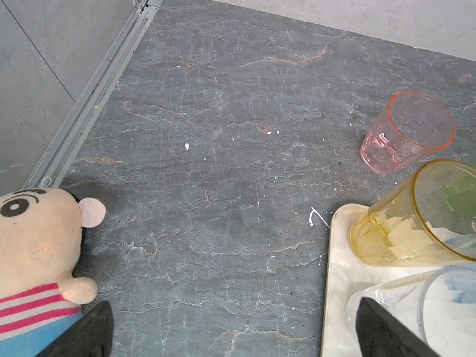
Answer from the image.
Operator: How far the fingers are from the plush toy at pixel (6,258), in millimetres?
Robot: 238 mm
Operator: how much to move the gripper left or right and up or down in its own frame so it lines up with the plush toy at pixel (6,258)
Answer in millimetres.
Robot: left 203 mm, down 70 mm
